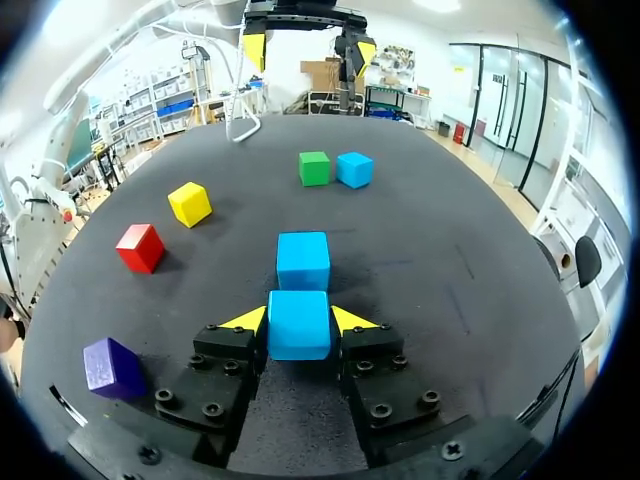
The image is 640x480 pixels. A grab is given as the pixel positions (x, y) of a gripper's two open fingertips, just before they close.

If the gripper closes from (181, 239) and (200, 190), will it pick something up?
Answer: Yes

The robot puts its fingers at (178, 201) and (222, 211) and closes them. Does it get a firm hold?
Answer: Yes

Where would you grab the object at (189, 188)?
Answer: [[167, 235], [225, 196]]

